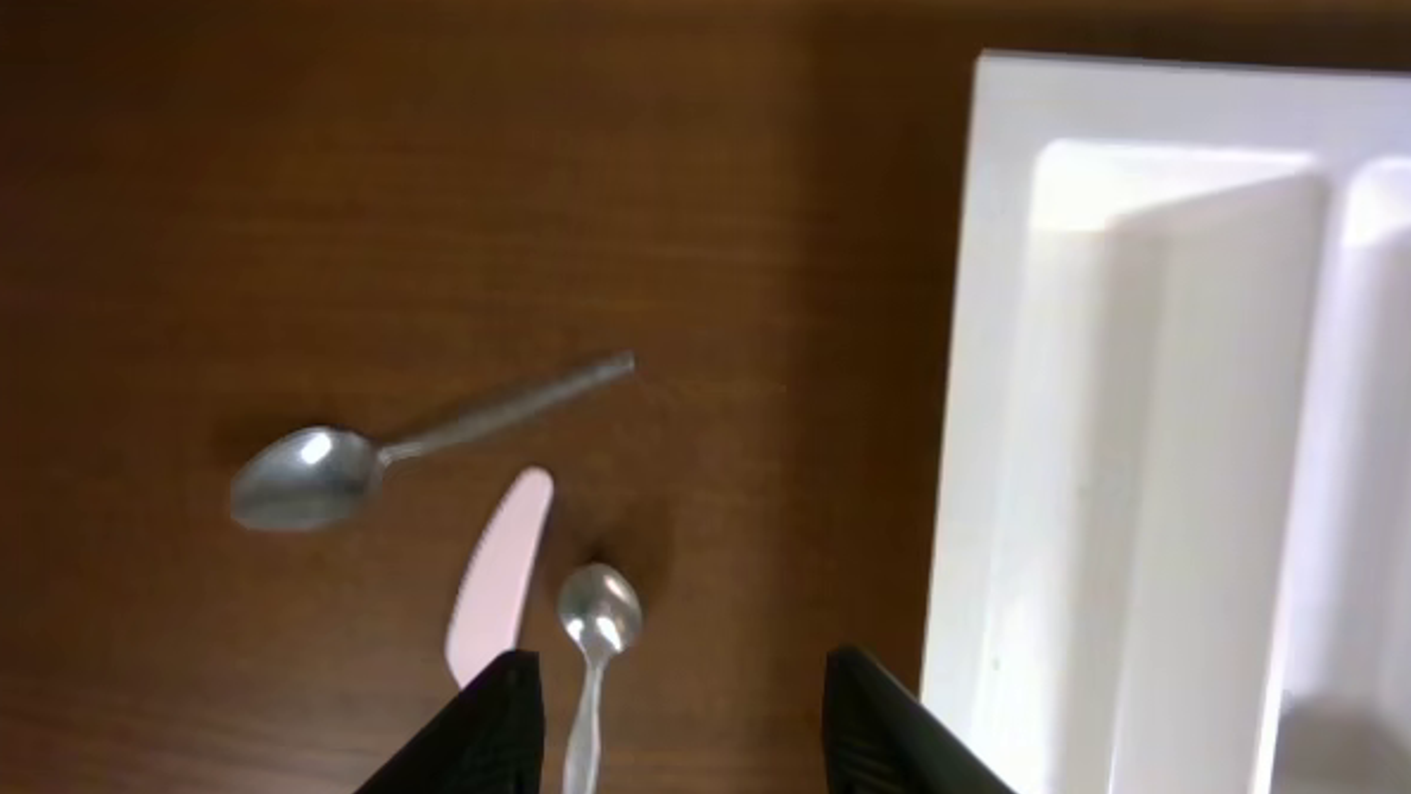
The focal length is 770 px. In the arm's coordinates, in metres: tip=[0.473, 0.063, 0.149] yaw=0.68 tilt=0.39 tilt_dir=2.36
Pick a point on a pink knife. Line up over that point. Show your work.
Pink knife: at (492, 588)
Spot straight below the gripper: (708, 488)
Offset right in the image ≈ -0.072 m
Offset up in the image ≈ -0.035 m
Image right, in the arm's axes = (cos(yaw), sin(yaw)) = (cos(0.68), sin(0.68)) = (0.778, 0.629)
Image up, in the arm's axes = (-sin(yaw), cos(yaw)) = (-0.629, 0.778)
Move = offset right · image right + offset up · image up = -0.072 · (0.778, 0.629) + (-0.035) · (-0.629, 0.778) = (-0.034, -0.073) m
Target = tip + move = (0.473, 0.063) + (-0.034, -0.073) = (0.439, -0.010) m
Distance to move = √((-0.034)² + (-0.073)²) = 0.081 m
Lined up before the move (within 0.02 m)? 0.081 ≥ 0.02, so no
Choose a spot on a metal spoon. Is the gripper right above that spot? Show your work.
Metal spoon: at (309, 481)
Spot straight below the gripper: (708, 488)
Offset right in the image ≈ -0.131 m
Offset up in the image ≈ 0.002 m
Image right, in the arm's axes = (cos(yaw), sin(yaw)) = (cos(0.68), sin(0.68)) = (0.778, 0.629)
Image up, in the arm's axes = (-sin(yaw), cos(yaw)) = (-0.629, 0.778)
Move = offset right · image right + offset up · image up = -0.131 · (0.778, 0.629) + 0.002 · (-0.629, 0.778) = (-0.103, -0.081) m
Target = tip + move = (0.473, 0.063) + (-0.103, -0.081) = (0.370, -0.018) m
Distance to move = √((-0.103)² + (-0.081)²) = 0.131 m
Lined up (within 0.02 m)? 0.131 ≥ 0.02, so no
